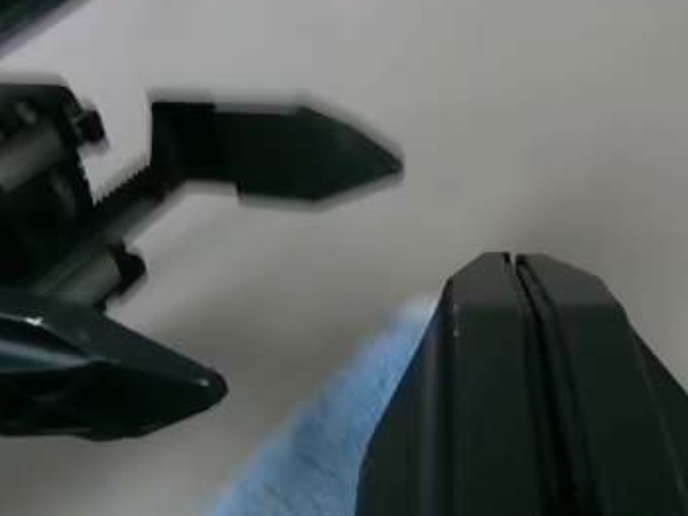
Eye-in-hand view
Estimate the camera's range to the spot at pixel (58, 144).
Its depth is about 19.6 centimetres.
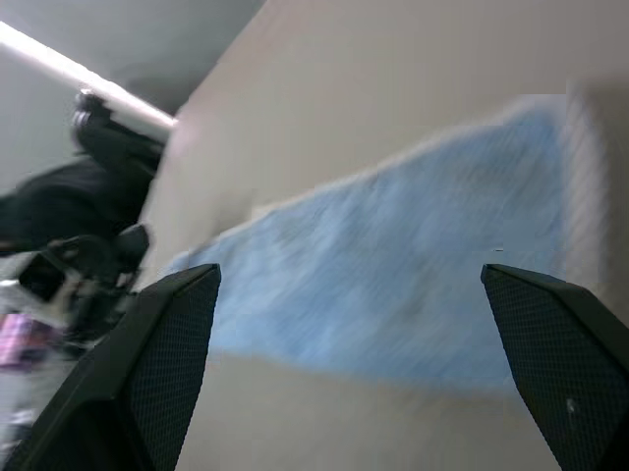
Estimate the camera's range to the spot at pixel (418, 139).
Its depth is about 20.8 centimetres.
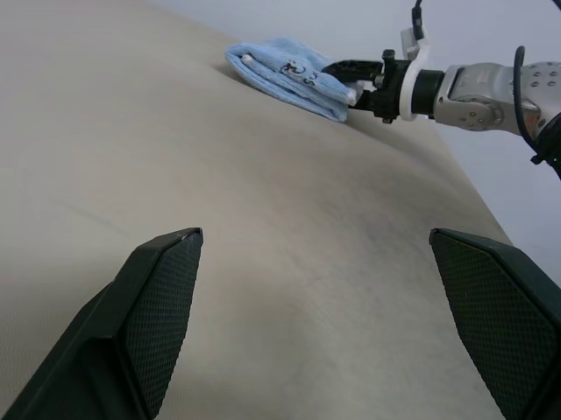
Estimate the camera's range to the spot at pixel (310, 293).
Its depth is about 17.0 centimetres.
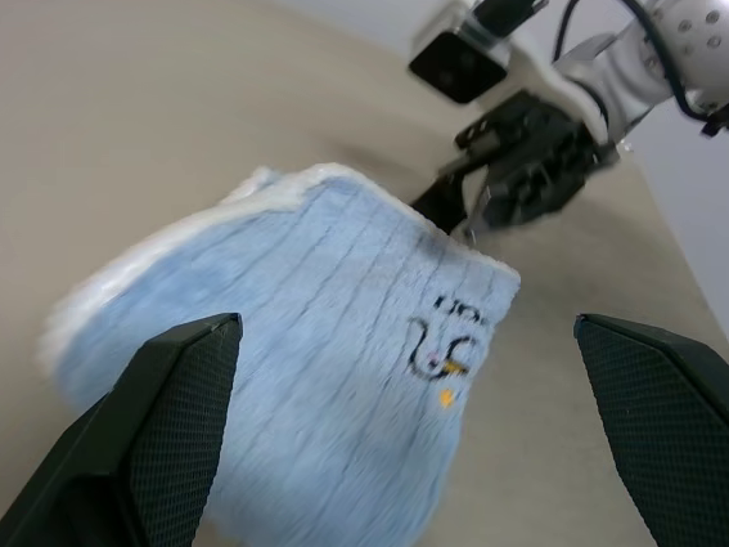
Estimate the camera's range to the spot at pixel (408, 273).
Its depth is about 24.3 centimetres.
